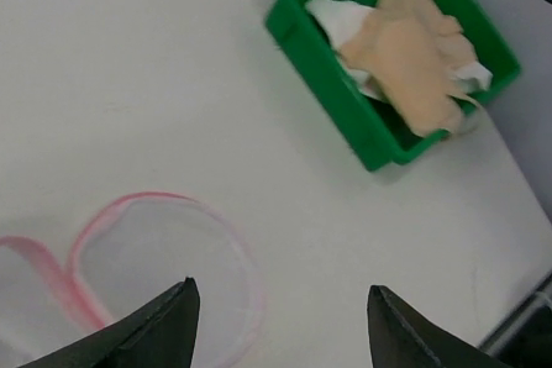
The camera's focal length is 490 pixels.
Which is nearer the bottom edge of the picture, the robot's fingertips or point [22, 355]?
Point [22, 355].
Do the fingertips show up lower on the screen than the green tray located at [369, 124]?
Yes.
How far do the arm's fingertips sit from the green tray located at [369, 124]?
40.3 cm.
